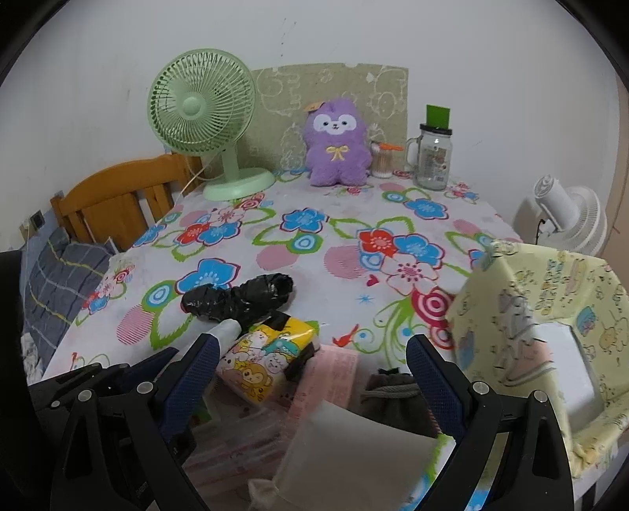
**Question:** I'm checking: the grey pouch at (393, 393) further than 10 cm from the camera?
**Answer:** yes

**Question:** distance from camera to the pink pack at (334, 377)?
**Answer:** around 17 cm

**Question:** quick check: the surface at (175, 189) or the tissue pack at (267, 354) closer to cam?
**Answer:** the tissue pack at (267, 354)

**Question:** The white cloth at (353, 444) is how far from the pink pack at (334, 377)?
**Answer:** around 7 cm

**Question:** Estimate depth: the surface at (462, 134).
**Answer:** around 48 cm

**Question:** what's the real distance the tissue pack at (267, 354) to the grey pouch at (393, 393)
**Answer:** around 9 cm

